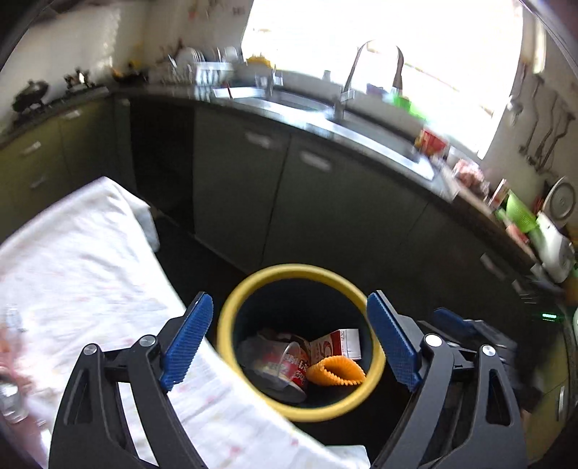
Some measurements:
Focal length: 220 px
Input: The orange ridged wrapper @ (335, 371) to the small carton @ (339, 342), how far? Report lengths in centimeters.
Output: 5.4 cm
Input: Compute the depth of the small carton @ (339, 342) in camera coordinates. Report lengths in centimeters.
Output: 30.7 cm
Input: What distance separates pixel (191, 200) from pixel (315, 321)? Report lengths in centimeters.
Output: 80.7 cm
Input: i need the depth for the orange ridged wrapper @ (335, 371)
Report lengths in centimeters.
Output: 26.0 cm
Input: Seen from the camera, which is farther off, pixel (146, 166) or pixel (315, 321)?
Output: pixel (146, 166)
